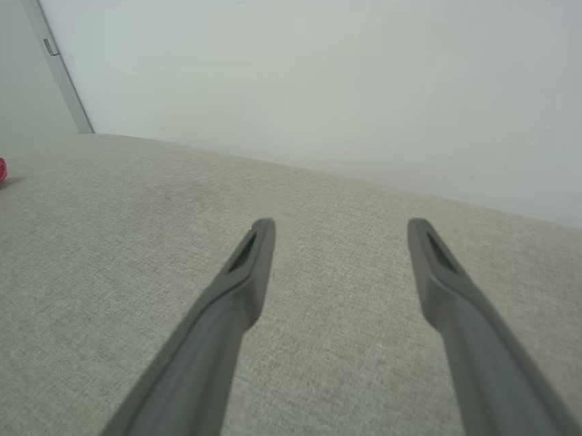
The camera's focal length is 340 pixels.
Question: how far away is pixel (525, 151) from pixel (240, 45)
Measure in m. Round it. Digits only.
Answer: 0.46

Question: whether pixel (153, 174) is farther from the viewer than pixel (87, 13)
Answer: nope

Question: Let me know the depth of pixel (525, 151). Measure in m. Round it. Digits only.
Answer: 0.39

Question: How distant is pixel (235, 194) from pixel (432, 302), in m? Round it. Digits only.
Answer: 0.28

Question: Which has more distance from the camera: pixel (432, 302) or pixel (325, 340)?
Answer: pixel (325, 340)

Question: how far apart pixel (87, 13) and pixel (153, 174)
Measure in m. Round it. Digits only.
Answer: 0.55

Question: What's the camera's distance to pixel (235, 194), in m? Round it. Digits only.
Answer: 0.34

Question: Estimate the distance from the camera to pixel (240, 45). Measure in m. Round it. Digits only.
Answer: 0.55

